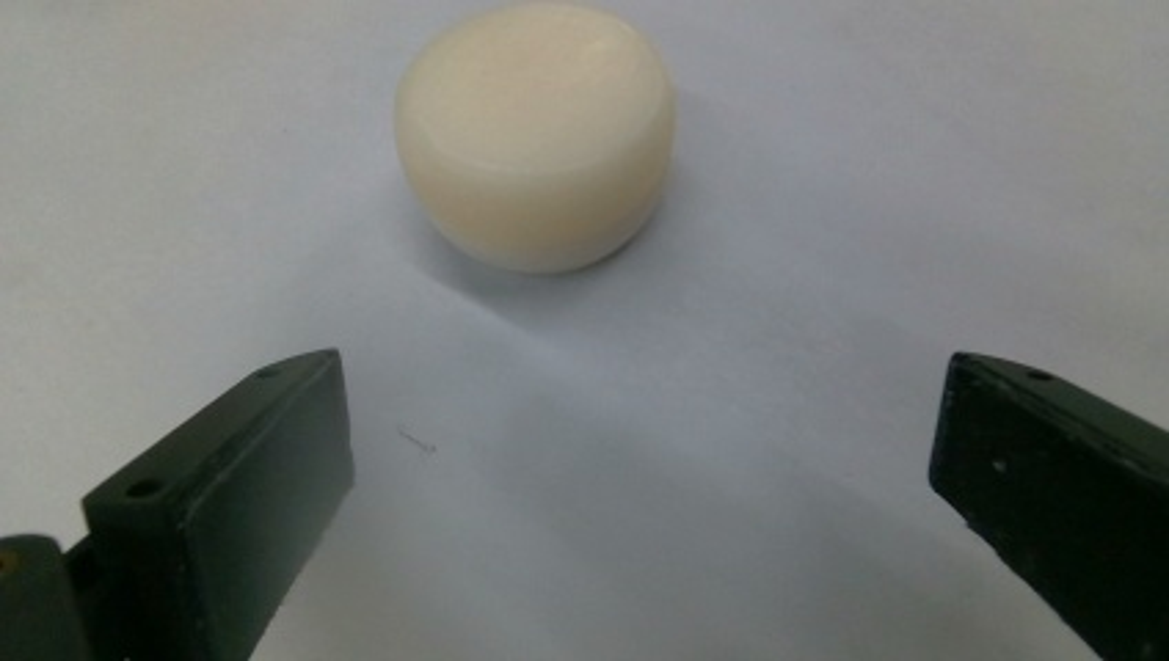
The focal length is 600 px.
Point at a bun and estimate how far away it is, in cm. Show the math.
Location: (536, 130)
Edges: (398, 137), (671, 137)
Apparent span = 671 - 398 = 273 px
True span ≈ 6.1 cm
Distance = focal length × true span / apparent span = 600 × 6.1 / 273 = 13.4 cm
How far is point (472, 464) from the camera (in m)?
0.133
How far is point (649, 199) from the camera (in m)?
0.139
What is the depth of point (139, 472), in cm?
6.1
